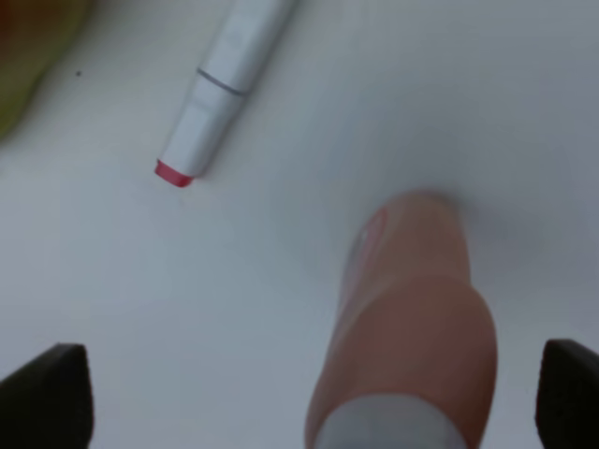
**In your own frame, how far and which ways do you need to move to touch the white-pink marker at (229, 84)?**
2.2 cm left; 4.6 cm up; 8.1 cm forward

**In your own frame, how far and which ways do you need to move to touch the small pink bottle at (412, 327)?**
1.9 cm right; 1.3 cm up; 0.5 cm back

